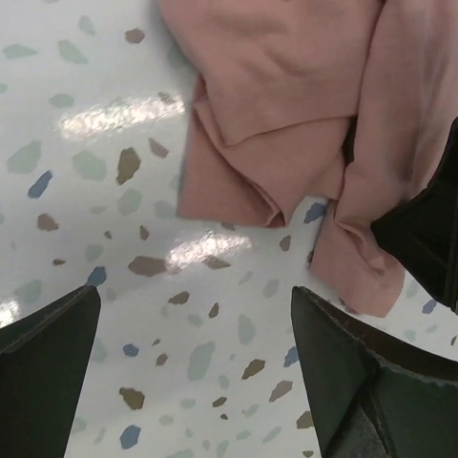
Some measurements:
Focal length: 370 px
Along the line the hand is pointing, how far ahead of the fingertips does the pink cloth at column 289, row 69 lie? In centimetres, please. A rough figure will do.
That'd be 12 centimetres.
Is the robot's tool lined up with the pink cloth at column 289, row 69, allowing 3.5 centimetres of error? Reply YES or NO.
NO.
